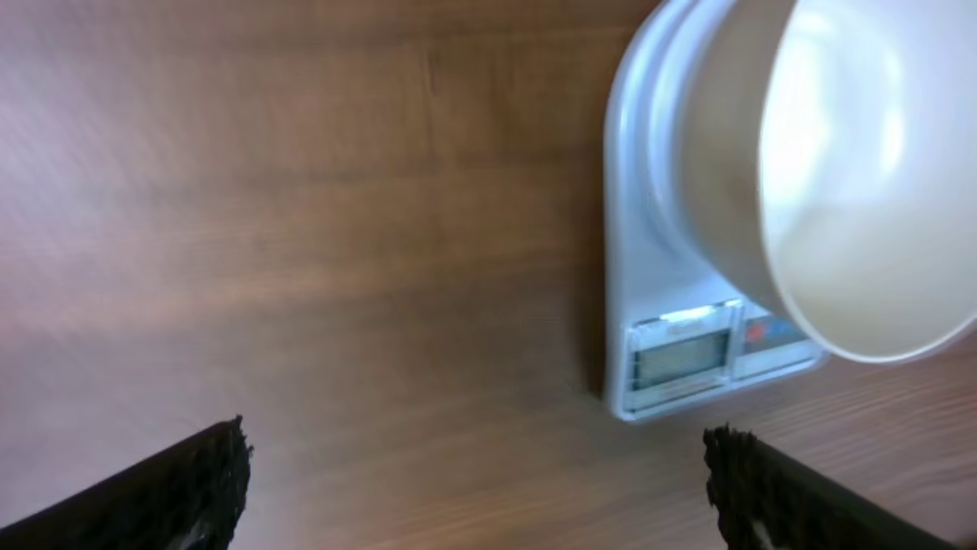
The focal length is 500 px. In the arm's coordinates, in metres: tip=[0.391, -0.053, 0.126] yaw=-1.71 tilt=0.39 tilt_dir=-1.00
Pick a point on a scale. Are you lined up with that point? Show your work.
Scale: pixel (699, 344)
Spot straight below the gripper: (395, 290)
Error right in the picture ≈ 0.160 m
Error up in the picture ≈ -0.036 m
Picture right, in the arm's axes = (cos(yaw), sin(yaw)) = (cos(-1.71), sin(-1.71)) = (-0.139, -0.990)
Picture up, in the arm's axes = (-sin(yaw), cos(yaw)) = (0.990, -0.139)
Move = error right * picture right + error up * picture up = 0.160 * (-0.139, -0.990) + (-0.036) * (0.990, -0.139) = (-0.058, -0.153) m
Goal = tip + move = (0.391, -0.053) + (-0.058, -0.153) = (0.333, -0.206) m
Distance to move = sqrt((-0.058)^2 + (-0.153)^2) = 0.164 m
Lined up (within 0.02 m)? 0.164 >= 0.02, so no
